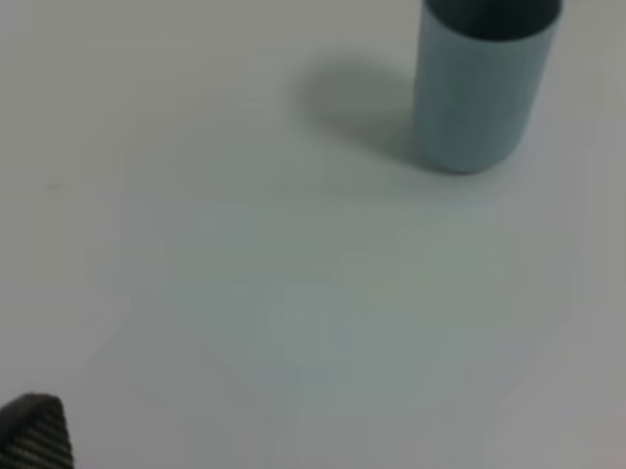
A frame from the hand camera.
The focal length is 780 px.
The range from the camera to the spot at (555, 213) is 406 mm.
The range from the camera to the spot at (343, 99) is 466 mm.
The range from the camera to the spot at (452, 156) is 419 mm.
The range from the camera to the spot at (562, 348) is 351 mm.
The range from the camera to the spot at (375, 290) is 375 mm.
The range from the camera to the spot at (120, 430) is 329 mm.
